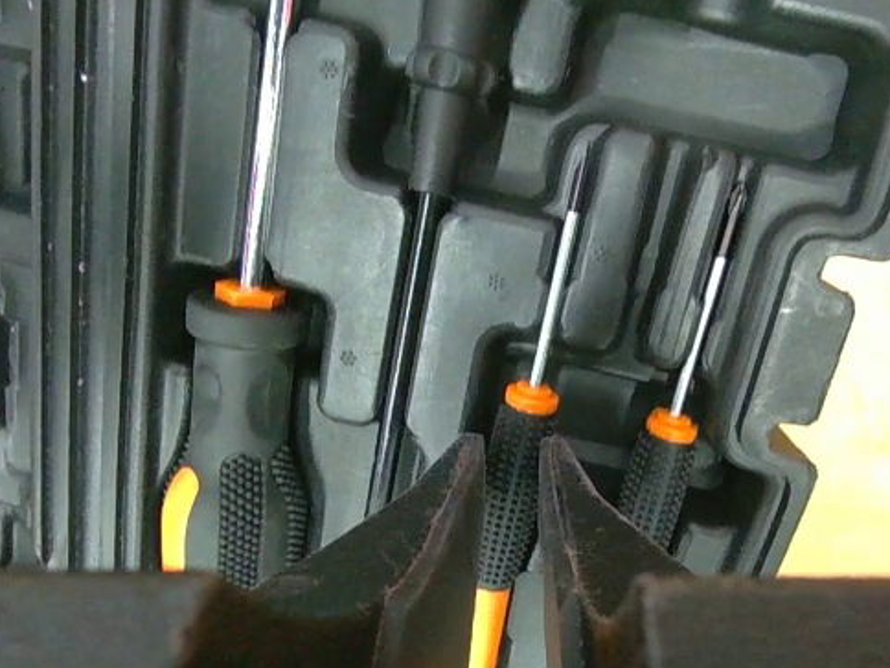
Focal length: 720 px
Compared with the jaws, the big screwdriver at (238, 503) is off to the left.
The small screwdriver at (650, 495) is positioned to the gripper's right.
